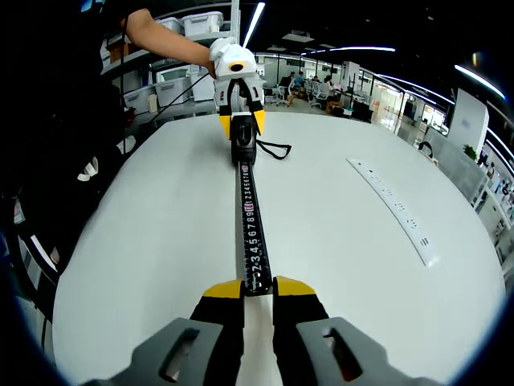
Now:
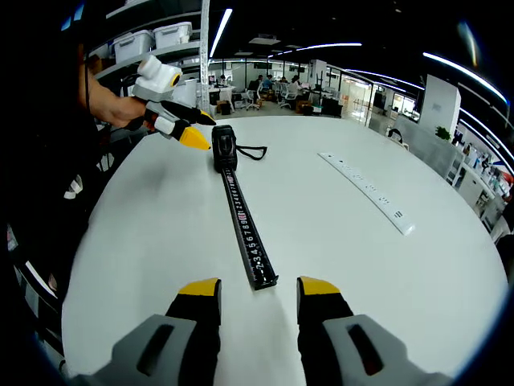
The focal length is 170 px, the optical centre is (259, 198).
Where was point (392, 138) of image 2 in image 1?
[422, 152]
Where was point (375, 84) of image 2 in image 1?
[406, 92]
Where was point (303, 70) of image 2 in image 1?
[335, 71]
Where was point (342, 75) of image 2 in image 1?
[374, 80]
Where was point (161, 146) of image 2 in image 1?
[180, 134]
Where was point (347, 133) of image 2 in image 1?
[378, 141]
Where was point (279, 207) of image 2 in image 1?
[296, 218]
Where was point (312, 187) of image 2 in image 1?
[337, 198]
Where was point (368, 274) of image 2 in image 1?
[381, 311]
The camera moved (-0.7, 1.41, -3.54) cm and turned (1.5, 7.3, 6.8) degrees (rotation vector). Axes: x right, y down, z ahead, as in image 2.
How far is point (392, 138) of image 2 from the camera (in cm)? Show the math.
Match in image 1: (422, 152)
Lens distortion: too large to triangulate
Depth by eye ~ 67.2 cm
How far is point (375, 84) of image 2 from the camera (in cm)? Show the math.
Match in image 1: (406, 92)
Lens distortion: too large to triangulate
Depth by eye ~ 416.7 cm
